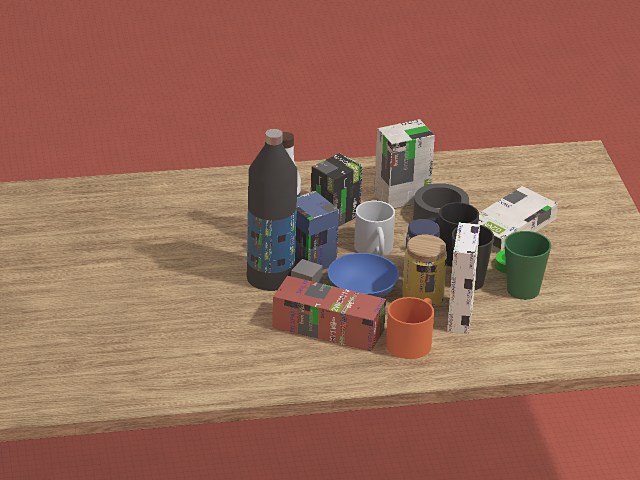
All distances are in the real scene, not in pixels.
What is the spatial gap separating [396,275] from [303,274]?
6.75 inches

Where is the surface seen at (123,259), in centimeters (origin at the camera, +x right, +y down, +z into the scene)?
(-36.5, 3.6, 434.8)

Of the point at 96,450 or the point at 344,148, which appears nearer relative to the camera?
the point at 96,450

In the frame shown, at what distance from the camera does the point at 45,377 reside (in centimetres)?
404.4

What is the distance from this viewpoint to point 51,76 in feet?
20.284

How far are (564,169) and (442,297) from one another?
1.770 ft

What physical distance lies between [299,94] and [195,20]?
0.482m

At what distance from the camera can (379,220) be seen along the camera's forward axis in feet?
14.488

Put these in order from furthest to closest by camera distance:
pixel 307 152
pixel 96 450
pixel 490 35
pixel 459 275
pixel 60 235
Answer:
pixel 490 35 → pixel 307 152 → pixel 96 450 → pixel 60 235 → pixel 459 275

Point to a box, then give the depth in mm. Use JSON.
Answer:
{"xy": [403, 162], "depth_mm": 4465}

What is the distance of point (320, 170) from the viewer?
14.467 ft

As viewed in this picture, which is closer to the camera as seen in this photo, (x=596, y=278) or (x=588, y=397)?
(x=596, y=278)

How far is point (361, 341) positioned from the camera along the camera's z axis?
4.131 metres

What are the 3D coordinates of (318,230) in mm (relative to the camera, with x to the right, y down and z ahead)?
(-3, -17, 4280)

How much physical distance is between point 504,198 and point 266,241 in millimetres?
534

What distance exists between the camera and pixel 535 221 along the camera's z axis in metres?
4.449

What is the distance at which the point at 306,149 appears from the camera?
19.428ft

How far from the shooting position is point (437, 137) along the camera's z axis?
19.652ft
